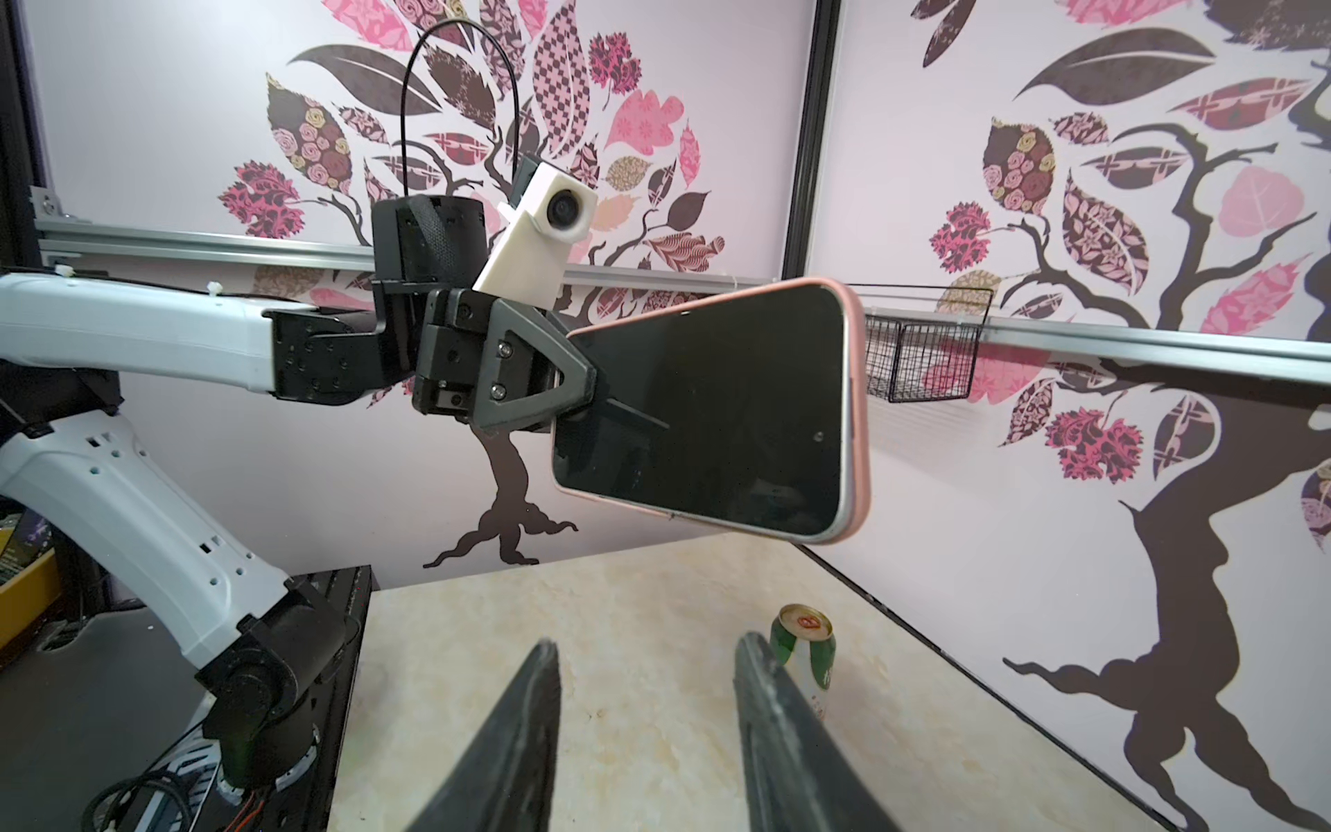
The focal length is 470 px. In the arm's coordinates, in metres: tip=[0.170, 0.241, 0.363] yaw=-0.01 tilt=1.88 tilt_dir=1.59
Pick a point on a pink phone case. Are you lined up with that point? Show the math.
Pink phone case: pixel (829, 284)
Spot straight below the gripper: below the picture
Gap right in the picture ≈ 0.042 m
Gap up in the picture ≈ 0.050 m
Picture right, in the arm's axes = (cos(yaw), sin(yaw)) = (cos(-0.01), sin(-0.01)) = (1.000, -0.010)
Picture up, in the arm's axes = (-sin(yaw), cos(yaw)) = (0.010, 1.000)
Move = gap right × picture right + gap up × picture up = 0.042 × (1.000, -0.010) + 0.050 × (0.010, 1.000) = (0.043, 0.050) m
Goal = tip + move = (0.170, 0.241) + (0.043, 0.050) = (0.213, 0.291) m
Length of the move = √(0.043² + 0.050²) = 0.066 m
Lined up (within 0.02 m)? 0.066 ≥ 0.02, so no
